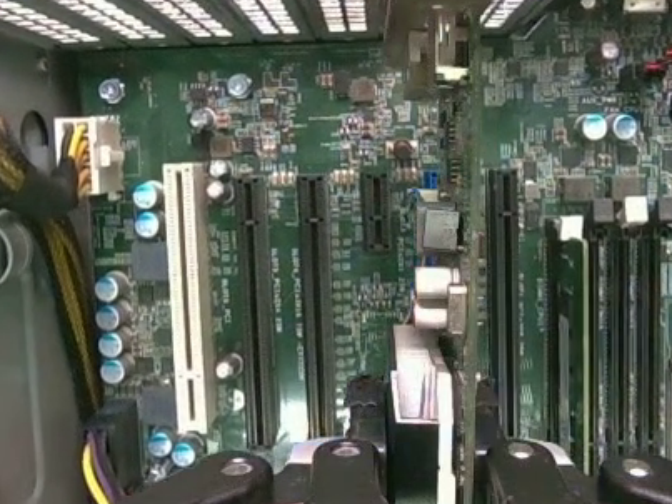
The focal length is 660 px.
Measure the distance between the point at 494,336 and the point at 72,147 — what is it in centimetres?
14.1

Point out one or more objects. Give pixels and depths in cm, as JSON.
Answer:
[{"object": "motherboard", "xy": [332, 136], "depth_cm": 21.4}, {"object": "gpu", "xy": [431, 388], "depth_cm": 12.8}]

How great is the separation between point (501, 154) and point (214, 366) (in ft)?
0.39

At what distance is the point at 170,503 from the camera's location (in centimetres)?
9.6

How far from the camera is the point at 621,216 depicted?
0.643 feet

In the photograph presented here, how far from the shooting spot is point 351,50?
21.0 centimetres

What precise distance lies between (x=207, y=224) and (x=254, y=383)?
5.5cm

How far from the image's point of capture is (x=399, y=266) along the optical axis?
0.713 ft

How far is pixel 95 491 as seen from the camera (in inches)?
7.79

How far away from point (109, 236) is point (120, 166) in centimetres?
2.4

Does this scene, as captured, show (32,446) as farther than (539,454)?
Yes

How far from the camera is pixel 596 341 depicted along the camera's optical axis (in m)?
0.21

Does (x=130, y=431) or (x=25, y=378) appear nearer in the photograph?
(x=25, y=378)

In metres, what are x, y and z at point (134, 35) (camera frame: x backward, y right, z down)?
(-0.195, -0.060, -0.064)

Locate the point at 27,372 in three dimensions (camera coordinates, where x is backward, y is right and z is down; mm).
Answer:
(-199, -90, 35)

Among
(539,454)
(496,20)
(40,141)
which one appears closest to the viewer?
(539,454)

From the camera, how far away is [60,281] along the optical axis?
209 mm

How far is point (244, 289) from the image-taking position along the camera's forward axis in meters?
0.22
